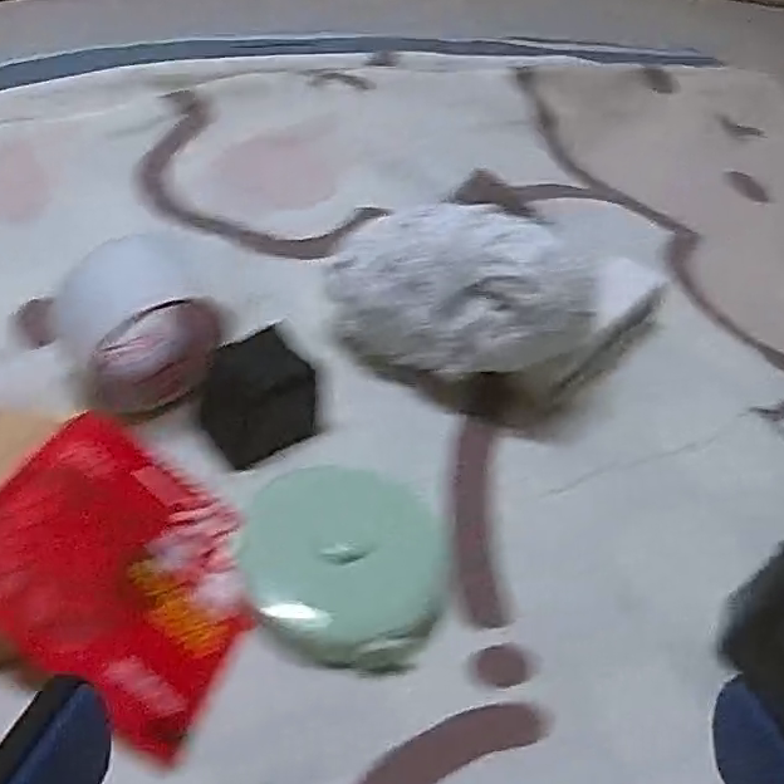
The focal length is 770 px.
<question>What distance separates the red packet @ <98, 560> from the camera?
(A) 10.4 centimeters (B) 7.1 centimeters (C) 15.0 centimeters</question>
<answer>(C)</answer>
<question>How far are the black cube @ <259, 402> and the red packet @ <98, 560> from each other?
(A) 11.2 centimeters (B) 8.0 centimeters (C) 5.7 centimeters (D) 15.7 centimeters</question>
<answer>(C)</answer>
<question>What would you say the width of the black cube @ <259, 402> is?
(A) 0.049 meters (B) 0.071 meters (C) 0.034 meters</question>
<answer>(C)</answer>
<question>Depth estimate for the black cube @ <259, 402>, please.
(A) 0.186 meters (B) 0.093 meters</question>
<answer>(A)</answer>
